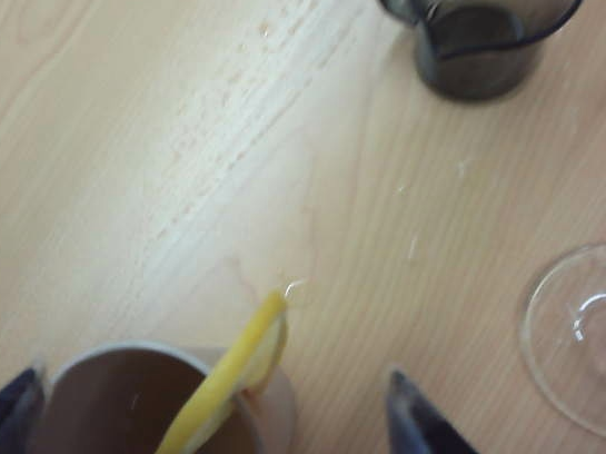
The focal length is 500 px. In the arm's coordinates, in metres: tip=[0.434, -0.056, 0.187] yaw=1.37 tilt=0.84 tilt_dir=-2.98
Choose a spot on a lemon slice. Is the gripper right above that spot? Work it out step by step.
Lemon slice: at (226, 381)
Spot straight below the gripper: (353, 355)
Offset right in the image: about -0.006 m
Offset up in the image: about 0.000 m
Image right, in the arm's axes = (cos(yaw), sin(yaw)) = (cos(1.37), sin(1.37)) = (0.199, 0.980)
Image up, in the arm's axes = (-sin(yaw), cos(yaw)) = (-0.980, 0.199)
Move = offset right * image right + offset up * image up = -0.006 * (0.199, 0.980) + 0.000 * (-0.980, 0.199) = (-0.001, -0.006) m
Goal = tip + move = (0.434, -0.056) + (-0.001, -0.006) = (0.433, -0.062) m
Length of the move = sqrt((-0.001)^2 + (-0.006)^2) = 0.006 m
Lined up (within 0.02 m)? 0.006 < 0.02, so yes
